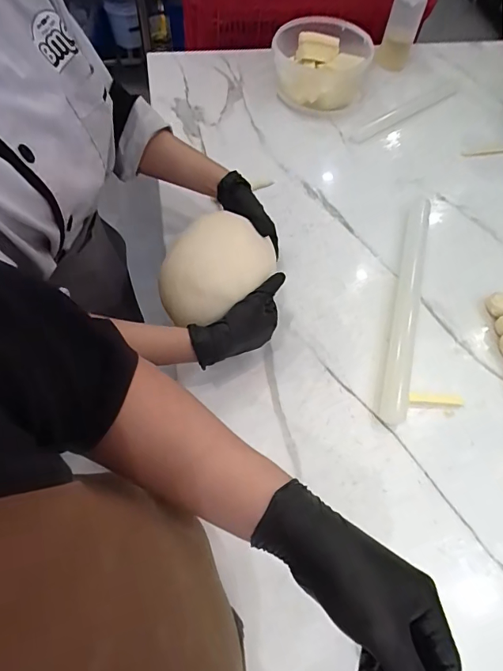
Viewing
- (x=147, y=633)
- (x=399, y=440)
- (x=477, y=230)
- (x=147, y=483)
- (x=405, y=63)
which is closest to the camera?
(x=147, y=633)

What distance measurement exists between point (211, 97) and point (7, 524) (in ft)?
2.952

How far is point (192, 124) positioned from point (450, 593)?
0.851m

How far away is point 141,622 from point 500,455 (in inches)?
21.18

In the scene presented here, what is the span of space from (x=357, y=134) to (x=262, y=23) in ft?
1.208

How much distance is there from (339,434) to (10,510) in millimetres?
474

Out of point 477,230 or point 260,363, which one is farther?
point 477,230

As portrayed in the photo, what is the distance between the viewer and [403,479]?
1.879 feet

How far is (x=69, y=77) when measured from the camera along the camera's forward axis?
20.54 inches

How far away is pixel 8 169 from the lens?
45.2cm

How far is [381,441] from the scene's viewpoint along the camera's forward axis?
1.955ft

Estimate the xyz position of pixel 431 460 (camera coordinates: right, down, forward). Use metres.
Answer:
(0.243, 0.169, 0.594)

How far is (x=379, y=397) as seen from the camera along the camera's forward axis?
0.617 m

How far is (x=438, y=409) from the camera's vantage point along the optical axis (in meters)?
0.617

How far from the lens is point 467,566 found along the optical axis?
52.0 centimetres

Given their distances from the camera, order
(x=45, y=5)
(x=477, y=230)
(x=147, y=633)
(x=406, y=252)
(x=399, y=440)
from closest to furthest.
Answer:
(x=147, y=633), (x=45, y=5), (x=399, y=440), (x=406, y=252), (x=477, y=230)

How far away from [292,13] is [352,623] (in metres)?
1.148

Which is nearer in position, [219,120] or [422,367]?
[422,367]

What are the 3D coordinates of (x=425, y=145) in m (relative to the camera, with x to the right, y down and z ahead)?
(0.348, -0.382, 0.885)

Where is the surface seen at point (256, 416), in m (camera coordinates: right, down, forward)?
(0.007, 0.109, 0.592)

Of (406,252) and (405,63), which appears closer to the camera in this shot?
(406,252)

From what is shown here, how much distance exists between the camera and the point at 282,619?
1.606 feet

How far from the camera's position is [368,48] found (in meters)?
0.911
